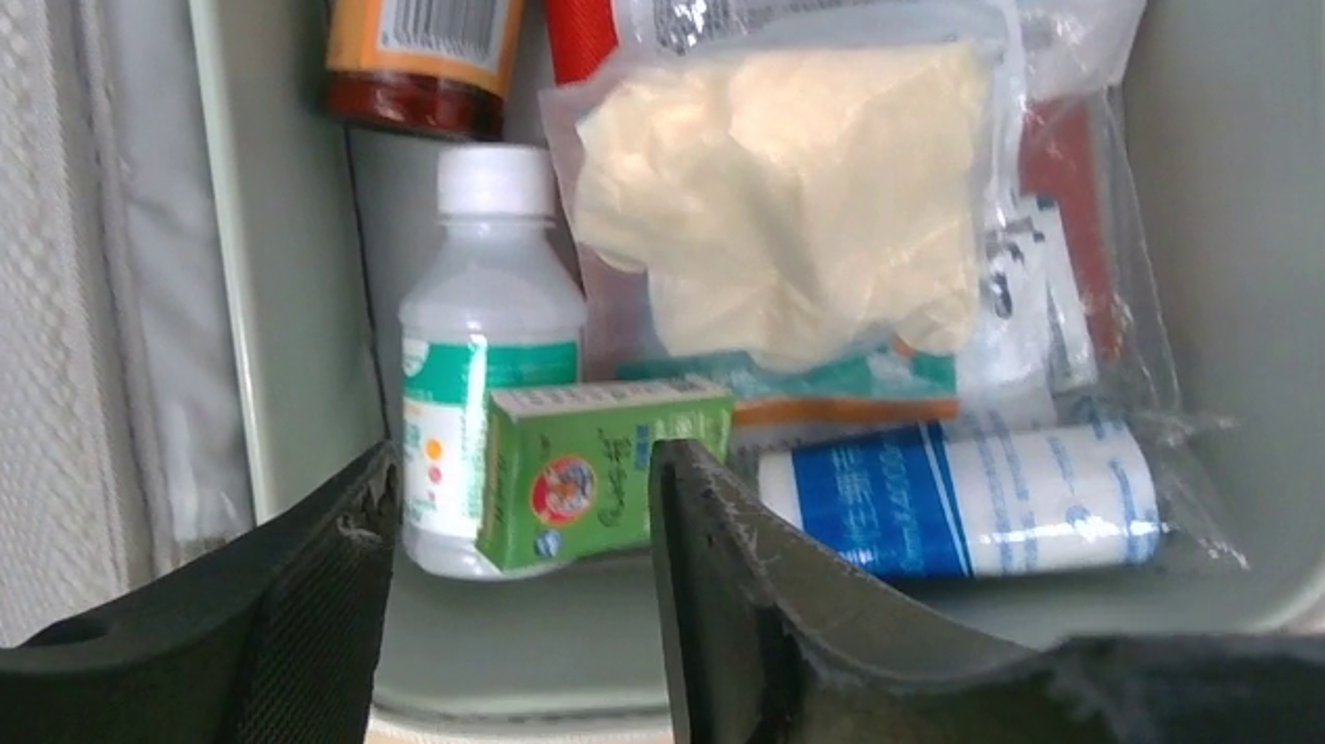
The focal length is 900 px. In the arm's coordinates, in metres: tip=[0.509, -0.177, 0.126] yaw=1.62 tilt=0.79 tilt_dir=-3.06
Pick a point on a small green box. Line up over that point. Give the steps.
Small green box: at (571, 433)
Where the gripper would land: (555, 421)
Offset right in the picture ≈ 0.003 m
Offset up in the picture ≈ -0.003 m
Picture right, in the arm's axes = (cos(yaw), sin(yaw)) = (cos(1.62), sin(1.62)) = (-0.049, 0.999)
Picture up, in the arm's axes = (-sin(yaw), cos(yaw)) = (-0.999, -0.049)
Move = offset right · picture right + offset up · picture up = 0.003 · (-0.049, 0.999) + (-0.003) · (-0.999, -0.049) = (0.003, 0.003) m
New position = tip + move = (0.509, -0.177) + (0.003, 0.003) = (0.512, -0.174) m
Distance to move = √(0.003² + 0.003²) = 0.004 m
Lined up before the move (within 0.02 m)? 0.004 < 0.02, so yes
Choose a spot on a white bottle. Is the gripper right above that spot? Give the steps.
White bottle: at (492, 308)
Where the gripper would land: (555, 421)
Offset right in the picture ≈ -0.016 m
Offset up in the picture ≈ 0.022 m
Picture right, in the arm's axes = (cos(yaw), sin(yaw)) = (cos(1.62), sin(1.62)) = (-0.049, 0.999)
Picture up, in the arm's axes = (-sin(yaw), cos(yaw)) = (-0.999, -0.049)
Move = offset right · picture right + offset up · picture up = -0.016 · (-0.049, 0.999) + 0.022 · (-0.999, -0.049) = (-0.021, -0.017) m
New position = tip + move = (0.509, -0.177) + (-0.021, -0.017) = (0.488, -0.194) m
Distance to move = √((-0.021)² + (-0.017)²) = 0.027 m
Lined up (within 0.02 m)? 0.027 ≥ 0.02, so no
